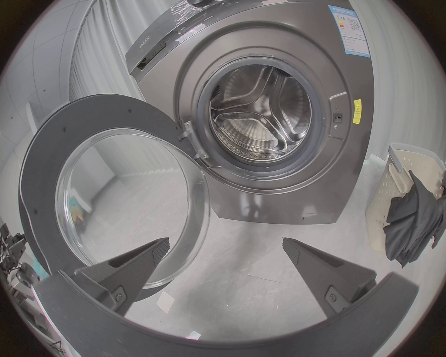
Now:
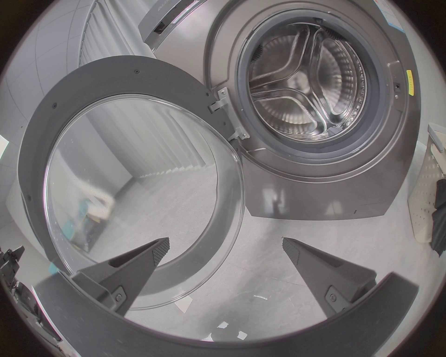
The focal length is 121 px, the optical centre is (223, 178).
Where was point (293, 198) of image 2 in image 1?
[247, 204]
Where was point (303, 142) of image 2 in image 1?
[253, 161]
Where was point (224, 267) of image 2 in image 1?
[194, 260]
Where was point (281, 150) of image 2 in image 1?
[232, 168]
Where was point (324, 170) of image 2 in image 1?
[267, 185]
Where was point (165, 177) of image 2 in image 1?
[147, 178]
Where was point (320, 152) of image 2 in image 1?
[263, 171]
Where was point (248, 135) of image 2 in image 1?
[207, 156]
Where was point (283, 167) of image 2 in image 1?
[235, 180]
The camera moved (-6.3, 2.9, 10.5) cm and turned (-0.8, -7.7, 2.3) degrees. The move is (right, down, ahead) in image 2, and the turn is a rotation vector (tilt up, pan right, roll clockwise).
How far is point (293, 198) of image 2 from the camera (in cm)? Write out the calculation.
Same point in image 1: (247, 204)
Lens distortion: too large to triangulate
Depth by eye ≈ 36.6 cm
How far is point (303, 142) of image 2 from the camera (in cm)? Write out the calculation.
Same point in image 1: (253, 161)
Lens distortion: too large to triangulate
Depth by eye ≈ 28.3 cm
